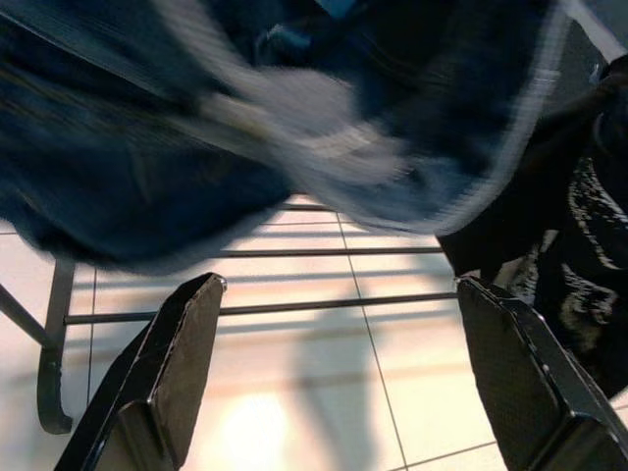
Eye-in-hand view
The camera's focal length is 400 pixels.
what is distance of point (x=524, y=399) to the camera about 0.076 m
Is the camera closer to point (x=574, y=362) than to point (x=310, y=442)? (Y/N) Y
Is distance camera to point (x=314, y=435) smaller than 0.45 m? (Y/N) N
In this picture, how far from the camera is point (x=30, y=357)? about 0.678 m
